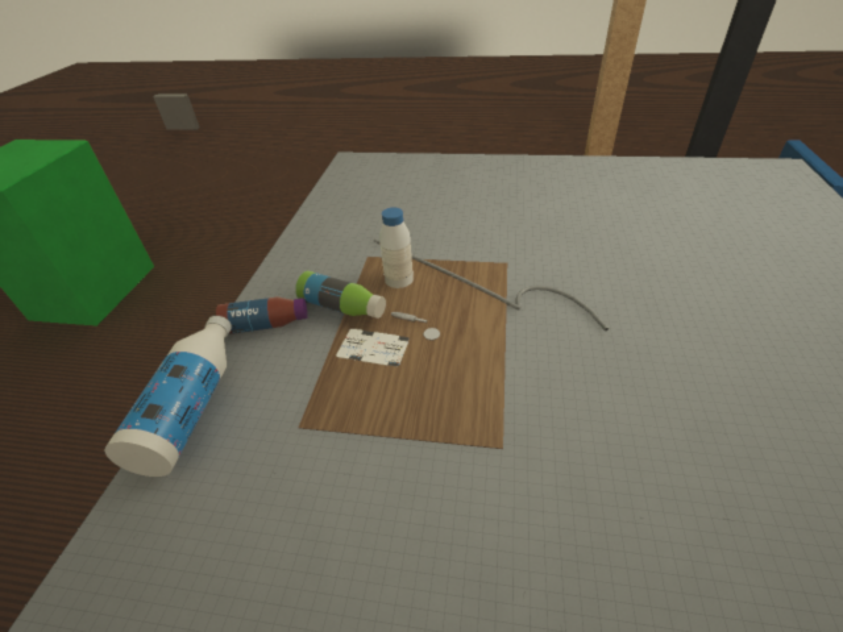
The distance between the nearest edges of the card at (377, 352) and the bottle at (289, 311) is 6.4 centimetres.
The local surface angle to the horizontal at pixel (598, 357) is 0 deg.
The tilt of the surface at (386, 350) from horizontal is 0 deg.
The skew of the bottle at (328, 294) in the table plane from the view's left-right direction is 26 deg.
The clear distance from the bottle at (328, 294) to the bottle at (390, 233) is 5.0 centimetres.
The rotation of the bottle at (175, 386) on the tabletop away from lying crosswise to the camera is 85 deg.
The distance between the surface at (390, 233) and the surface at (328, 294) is 12.1 centimetres.
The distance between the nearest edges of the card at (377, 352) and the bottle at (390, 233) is 10.0 centimetres.
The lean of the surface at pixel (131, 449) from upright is 1 deg.
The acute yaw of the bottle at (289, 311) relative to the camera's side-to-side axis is 9 deg.
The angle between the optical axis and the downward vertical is 48 deg.
